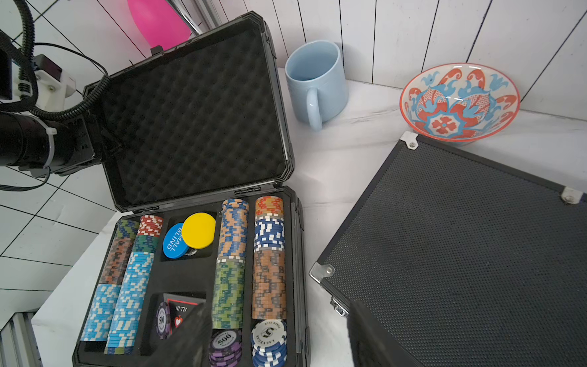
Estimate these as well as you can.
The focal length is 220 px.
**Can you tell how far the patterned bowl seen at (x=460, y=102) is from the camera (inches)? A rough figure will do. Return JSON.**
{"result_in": 13}

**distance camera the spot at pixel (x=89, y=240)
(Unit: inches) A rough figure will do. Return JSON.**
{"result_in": 19}

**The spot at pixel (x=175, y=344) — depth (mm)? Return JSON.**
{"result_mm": 64}

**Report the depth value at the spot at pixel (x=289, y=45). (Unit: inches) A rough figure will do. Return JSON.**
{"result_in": 18}

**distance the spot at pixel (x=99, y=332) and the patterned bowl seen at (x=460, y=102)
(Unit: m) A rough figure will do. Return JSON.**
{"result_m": 0.57}

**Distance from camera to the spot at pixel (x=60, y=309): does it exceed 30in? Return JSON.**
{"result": false}

